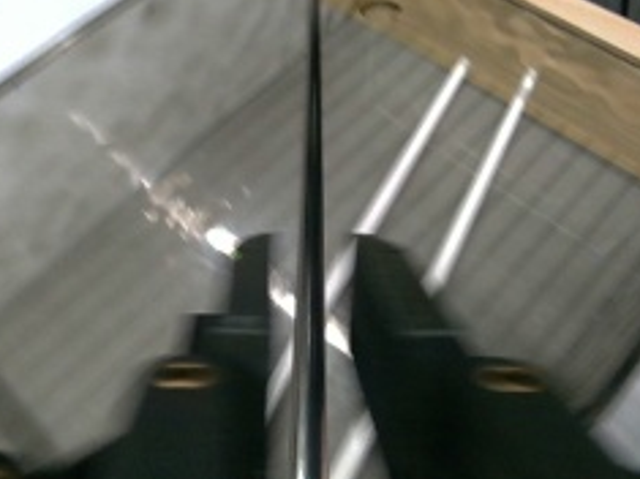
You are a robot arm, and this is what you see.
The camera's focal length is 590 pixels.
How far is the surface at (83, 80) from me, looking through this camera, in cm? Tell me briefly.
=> From the viewpoint of this photo, the surface at (83, 80) is 16.7 centimeters away.
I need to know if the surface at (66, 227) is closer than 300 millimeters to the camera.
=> Yep
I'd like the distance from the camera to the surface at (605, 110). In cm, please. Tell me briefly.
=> The camera sees the surface at (605, 110) at a depth of 22.8 centimeters.
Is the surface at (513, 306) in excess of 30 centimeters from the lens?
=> Nope
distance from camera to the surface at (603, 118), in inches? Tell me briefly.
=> From the viewpoint of this photo, the surface at (603, 118) is 9.0 inches away.
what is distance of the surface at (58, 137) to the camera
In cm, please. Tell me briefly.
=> Measured from the camera, the surface at (58, 137) is 17.2 centimeters away.
